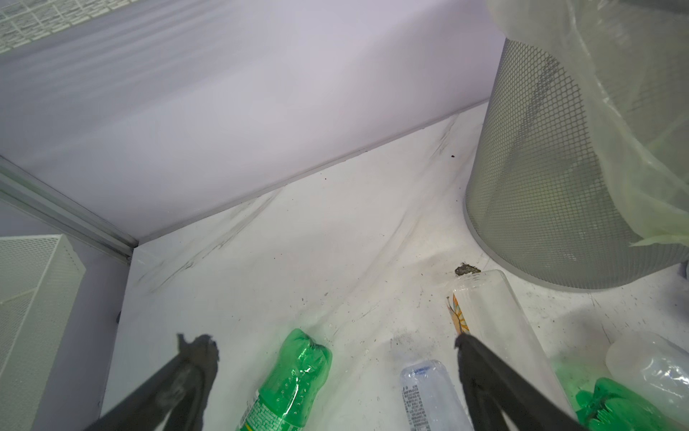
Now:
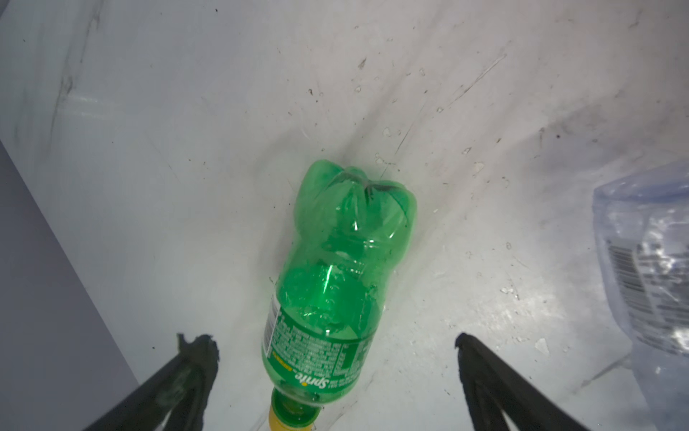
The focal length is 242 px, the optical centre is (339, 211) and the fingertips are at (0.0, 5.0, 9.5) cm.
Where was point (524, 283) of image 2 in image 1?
[385, 425]
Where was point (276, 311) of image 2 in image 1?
[255, 398]
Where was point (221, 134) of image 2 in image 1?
[254, 306]
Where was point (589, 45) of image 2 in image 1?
[405, 310]
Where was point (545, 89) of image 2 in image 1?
[391, 322]
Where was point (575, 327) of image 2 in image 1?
out of view
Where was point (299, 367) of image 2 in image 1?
[258, 429]
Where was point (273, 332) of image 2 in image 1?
[249, 410]
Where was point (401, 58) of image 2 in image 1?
[341, 296]
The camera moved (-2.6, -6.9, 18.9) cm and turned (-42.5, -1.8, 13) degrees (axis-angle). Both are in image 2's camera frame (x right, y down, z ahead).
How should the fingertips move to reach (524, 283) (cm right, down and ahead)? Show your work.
Match in image 1: (385, 425)
Lens distortion: small
Without the rotation = (385, 425) rotated by (42.5, 1.8, -13) degrees = (399, 196)
Parallax in x = 399 − 524 = -125 px
Pixels from centre = 399 − 339 = 60 px
Depth = (focal length × move right − pixels from centre × move ahead) ÷ parallax = (242 × (-2.6) − 60 × 18.9) ÷ (-125) = (-629.2 − 1134) ÷ (-125) = -1763.2 ÷ (-125) = 14.1 cm
Right of the camera ≈ 10.8 cm
Down from the camera ≈ 3.9 cm
From the fingertips = (right, down, depth) − fingertips = (10.8, 3.9, 14.1) − (0.0, 5.0, 9.5) = (10.8, -1.1, 4.6) cm
Between the fingers? no
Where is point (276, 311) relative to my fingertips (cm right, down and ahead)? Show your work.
Match in image 1: (255, 398)
Lens distortion: small, but non-square pixels can throw off triangulation
Depth by eye ≈ 12.4 cm
Right of the camera ≈ -3.2 cm
Down from the camera ≈ 4.8 cm
From the fingertips = (right, down, depth) − fingertips = (-3.2, 4.8, 12.4) − (0.0, 5.0, 9.5) = (-3.2, -0.2, 2.9) cm
Between the fingers? no
